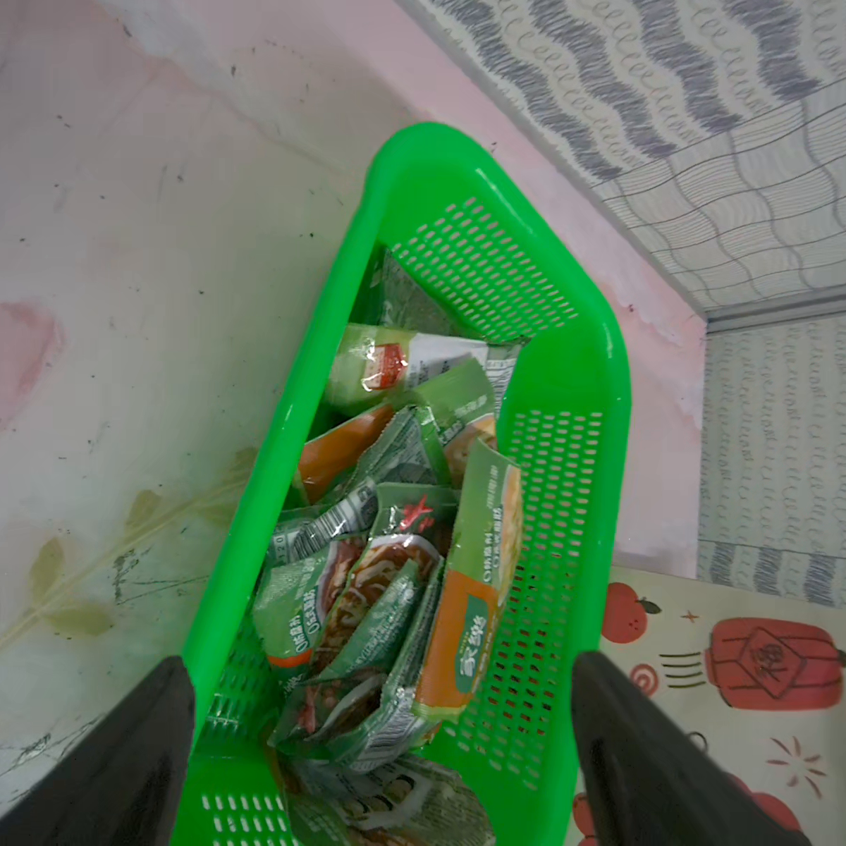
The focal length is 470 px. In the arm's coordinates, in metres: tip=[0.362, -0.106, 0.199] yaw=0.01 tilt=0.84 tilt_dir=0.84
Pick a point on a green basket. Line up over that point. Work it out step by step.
Green basket: pixel (445, 209)
Spot straight below the gripper: (227, 589)
Gap right in the picture: about 0.140 m
Gap up in the picture: about 0.191 m
Picture right, in the arm's axes = (cos(yaw), sin(yaw)) = (cos(0.01), sin(0.01)) = (1.000, 0.010)
Picture up, in the arm's axes = (-sin(yaw), cos(yaw)) = (-0.010, 1.000)
Move = gap right * picture right + gap up * picture up = 0.140 * (1.000, 0.010) + 0.191 * (-0.010, 1.000) = (0.138, 0.192) m
New position = tip + move = (0.362, -0.106) + (0.138, 0.192) = (0.500, 0.086) m
Distance to move = sqrt(0.138^2 + 0.192^2) = 0.236 m
Already lined up (within 0.02 m)? 0.236 >= 0.02, so no
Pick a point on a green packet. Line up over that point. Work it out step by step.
Green packet: pixel (487, 533)
Spot straight below the gripper: (227, 589)
Gap right in the picture: about 0.139 m
Gap up in the picture: about 0.008 m
Picture right, in the arm's axes = (cos(yaw), sin(yaw)) = (cos(0.01), sin(0.01)) = (1.000, 0.010)
Picture up, in the arm's axes = (-sin(yaw), cos(yaw)) = (-0.010, 1.000)
Move = gap right * picture right + gap up * picture up = 0.139 * (1.000, 0.010) + 0.008 * (-0.010, 1.000) = (0.139, 0.009) m
New position = tip + move = (0.362, -0.106) + (0.139, 0.009) = (0.501, -0.097) m
Distance to move = sqrt(0.139^2 + 0.009^2) = 0.139 m
Already lined up (within 0.02 m)? 0.139 >= 0.02, so no
